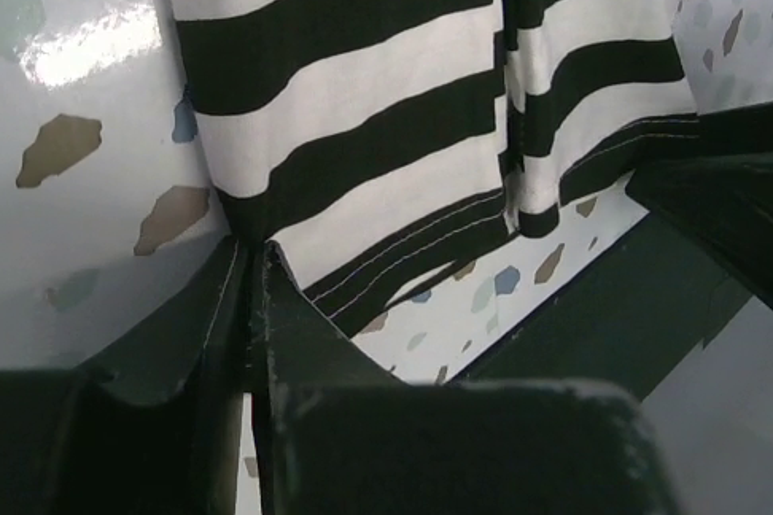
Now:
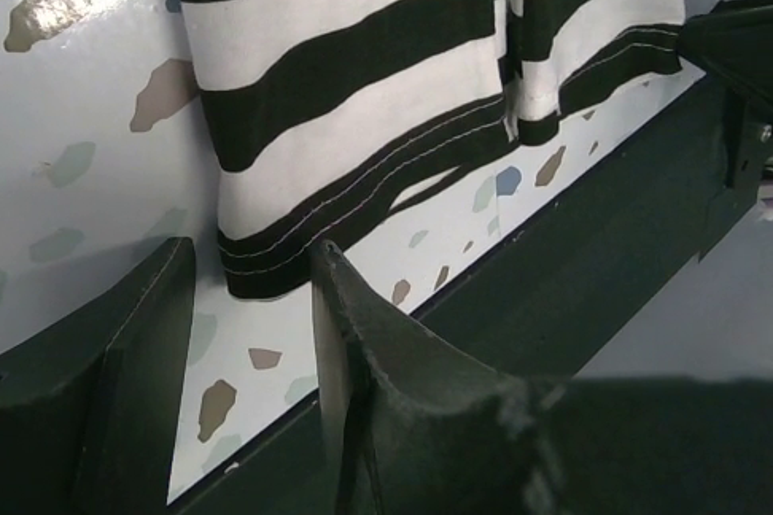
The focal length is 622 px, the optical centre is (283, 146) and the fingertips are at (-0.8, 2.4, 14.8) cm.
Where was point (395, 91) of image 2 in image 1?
[394, 187]
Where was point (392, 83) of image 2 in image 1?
[391, 179]
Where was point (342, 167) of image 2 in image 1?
[339, 261]
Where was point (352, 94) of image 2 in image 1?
[352, 191]
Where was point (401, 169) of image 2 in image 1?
[399, 263]
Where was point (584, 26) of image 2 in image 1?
[587, 117]
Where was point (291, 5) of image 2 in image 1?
[295, 111]
